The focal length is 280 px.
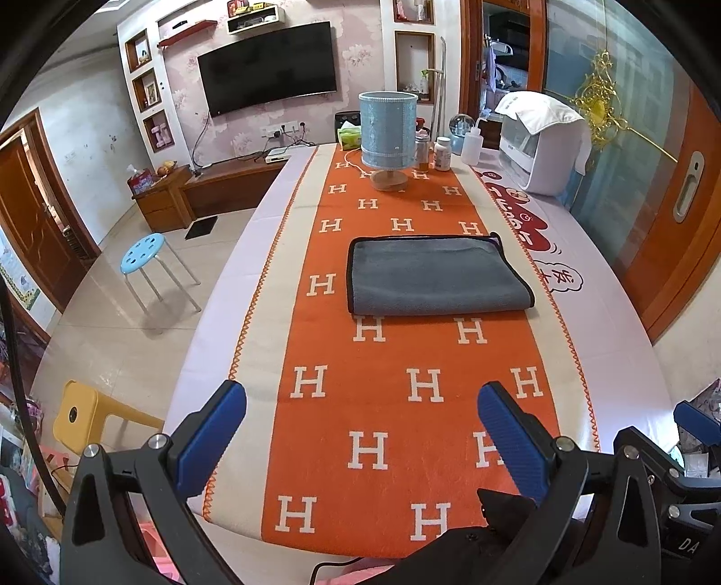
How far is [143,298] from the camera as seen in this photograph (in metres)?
1.570

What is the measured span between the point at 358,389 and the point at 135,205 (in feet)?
13.026

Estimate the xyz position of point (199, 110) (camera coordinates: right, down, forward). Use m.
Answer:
(-1.389, -1.698, 1.673)

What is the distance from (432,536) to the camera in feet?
0.705

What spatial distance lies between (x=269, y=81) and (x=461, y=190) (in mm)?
1947

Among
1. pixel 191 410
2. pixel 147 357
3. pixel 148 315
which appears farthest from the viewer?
pixel 148 315

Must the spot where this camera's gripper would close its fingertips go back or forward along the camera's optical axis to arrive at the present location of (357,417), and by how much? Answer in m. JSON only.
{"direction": "forward", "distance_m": 0.187}

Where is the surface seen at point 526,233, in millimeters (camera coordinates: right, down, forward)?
(382, -164, 537)

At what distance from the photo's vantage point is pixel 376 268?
46.0 centimetres

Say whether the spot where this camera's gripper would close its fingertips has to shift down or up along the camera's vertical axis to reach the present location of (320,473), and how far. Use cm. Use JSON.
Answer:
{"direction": "down", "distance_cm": 15.7}

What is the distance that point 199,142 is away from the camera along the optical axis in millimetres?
1922

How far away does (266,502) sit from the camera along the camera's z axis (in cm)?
24.8

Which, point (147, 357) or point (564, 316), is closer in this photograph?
point (564, 316)

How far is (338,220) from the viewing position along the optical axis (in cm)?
58.5

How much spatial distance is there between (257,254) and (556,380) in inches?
22.78

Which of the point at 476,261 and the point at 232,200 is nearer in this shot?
the point at 476,261

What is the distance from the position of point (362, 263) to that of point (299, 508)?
1.252ft

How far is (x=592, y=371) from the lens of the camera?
1.029 feet

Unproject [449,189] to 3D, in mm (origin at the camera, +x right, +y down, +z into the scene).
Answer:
(240, -308, 663)

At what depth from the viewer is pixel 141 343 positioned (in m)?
1.334

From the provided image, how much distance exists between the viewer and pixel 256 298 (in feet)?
1.487

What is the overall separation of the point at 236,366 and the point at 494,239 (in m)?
0.515

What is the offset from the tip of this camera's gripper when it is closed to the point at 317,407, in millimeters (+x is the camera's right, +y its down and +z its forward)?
(-52, 93, 196)

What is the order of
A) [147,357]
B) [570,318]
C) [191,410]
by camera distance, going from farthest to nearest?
1. [147,357]
2. [570,318]
3. [191,410]

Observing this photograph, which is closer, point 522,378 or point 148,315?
point 522,378

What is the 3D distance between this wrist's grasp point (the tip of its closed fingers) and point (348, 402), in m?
0.218

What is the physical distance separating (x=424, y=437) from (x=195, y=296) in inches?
66.10
